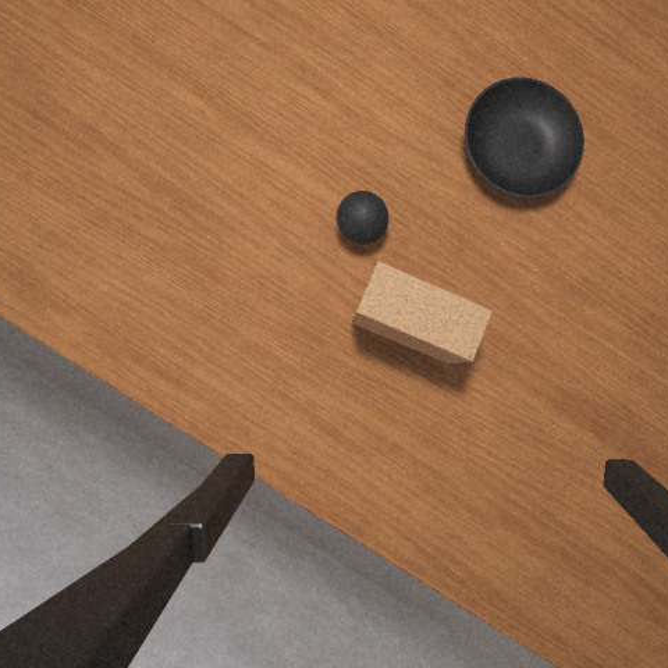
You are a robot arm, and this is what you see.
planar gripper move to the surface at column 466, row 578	7 centimetres right, then 27 centimetres down
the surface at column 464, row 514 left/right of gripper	Right
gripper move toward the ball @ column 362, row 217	4 centimetres left, then 9 centimetres up, then 36 centimetres forward
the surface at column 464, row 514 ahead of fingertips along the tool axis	35 centimetres
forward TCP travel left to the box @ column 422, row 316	30 centimetres
